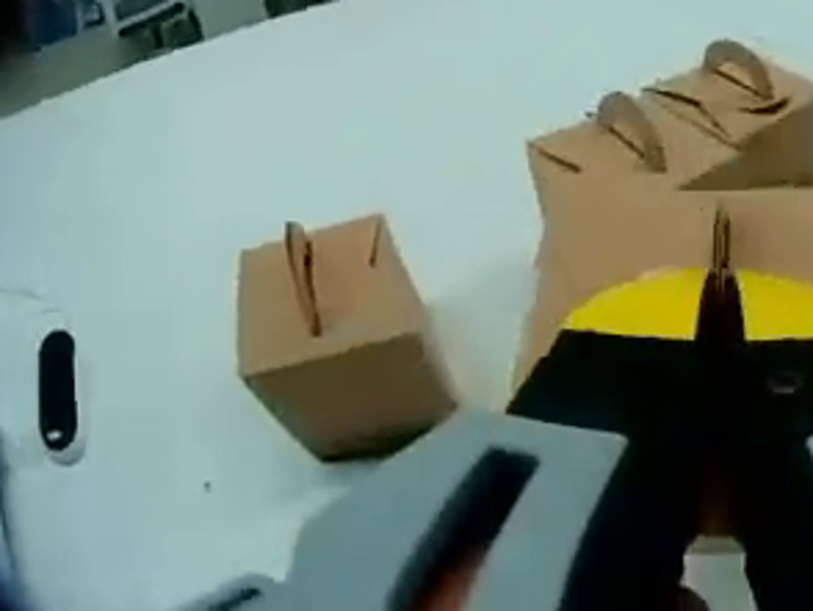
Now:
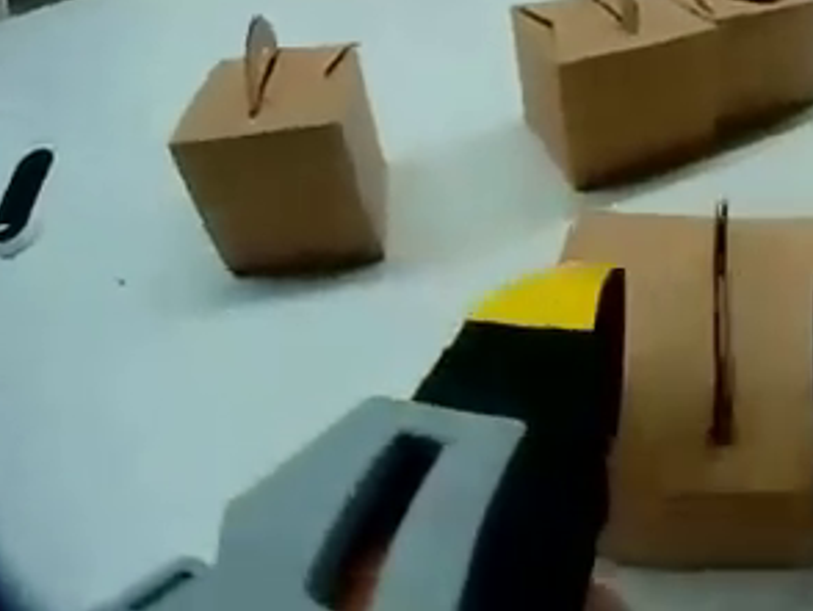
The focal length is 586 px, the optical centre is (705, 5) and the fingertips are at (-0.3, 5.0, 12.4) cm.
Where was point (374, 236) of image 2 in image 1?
[446, 394]
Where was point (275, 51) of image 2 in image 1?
[307, 242]
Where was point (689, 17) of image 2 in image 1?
[708, 142]
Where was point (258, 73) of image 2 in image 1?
[303, 277]
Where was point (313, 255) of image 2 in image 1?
[392, 427]
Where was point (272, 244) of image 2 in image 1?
[354, 430]
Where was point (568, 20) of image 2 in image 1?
[593, 163]
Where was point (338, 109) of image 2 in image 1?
[402, 313]
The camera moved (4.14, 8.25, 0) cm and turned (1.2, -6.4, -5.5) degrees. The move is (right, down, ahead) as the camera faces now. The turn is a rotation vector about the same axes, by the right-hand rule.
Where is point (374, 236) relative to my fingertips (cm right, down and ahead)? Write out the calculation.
Match in image 1: (446, 394)
Lens distortion: too large to triangulate
Estimated depth ≈ 24.0 cm
Right of the camera ≈ -16.4 cm
Down from the camera ≈ 11.4 cm
Offset = (right, down, depth) - fingertips = (-16.4, 11.4, 24.0) - (-0.3, 5.0, 12.4) = (-16.1, 6.4, 11.6) cm
Between the fingers? no
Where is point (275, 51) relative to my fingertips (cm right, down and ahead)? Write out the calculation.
Match in image 1: (307, 242)
Lens distortion: too large to triangulate
Estimated depth ≈ 25.5 cm
Right of the camera ≈ -23.4 cm
Down from the camera ≈ 2.5 cm
Offset = (right, down, depth) - fingertips = (-23.4, 2.5, 25.5) - (-0.3, 5.0, 12.4) = (-23.1, -2.5, 13.1) cm
Between the fingers? no
